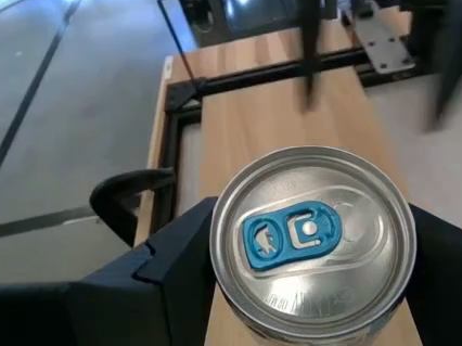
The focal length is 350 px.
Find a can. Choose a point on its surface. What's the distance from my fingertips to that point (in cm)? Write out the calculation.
Where the fingertips would meet: pixel (304, 215), depth: about 11.0 cm
Can: pixel (313, 239), depth: about 8.7 cm
Forward = object depth - fingertip depth = 8.7 - 11.0 = -2.3 cm
Right of the fingertips: about 0.0 cm
Down from the fingertips: about 0.2 cm
Straight-line distance = sqrt(forward^2 + right^2 + down^2) = sqrt((-2.3)^2 + 0.0^2 + 0.2^2) = 2.3 cm
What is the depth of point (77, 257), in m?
1.34
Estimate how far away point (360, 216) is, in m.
0.09
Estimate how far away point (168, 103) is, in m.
0.50
